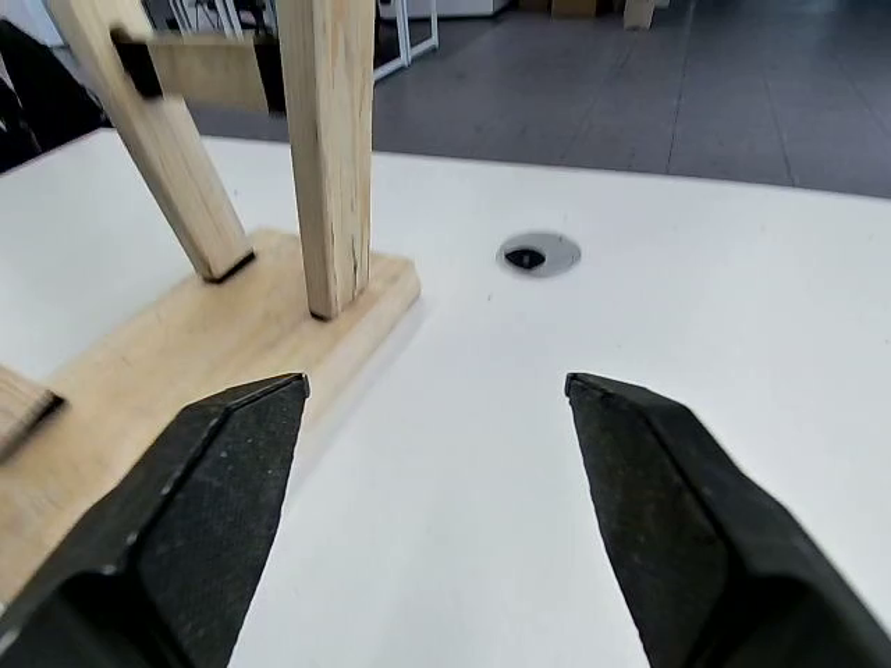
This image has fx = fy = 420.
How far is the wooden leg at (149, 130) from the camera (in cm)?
21.6
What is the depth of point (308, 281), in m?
0.23
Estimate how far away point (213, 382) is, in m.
0.22
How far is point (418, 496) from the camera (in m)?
0.19
